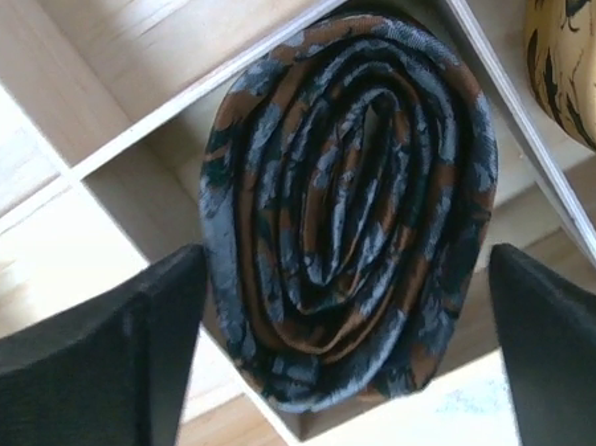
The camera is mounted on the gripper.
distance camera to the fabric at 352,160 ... 15 centimetres
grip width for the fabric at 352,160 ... 7 centimetres
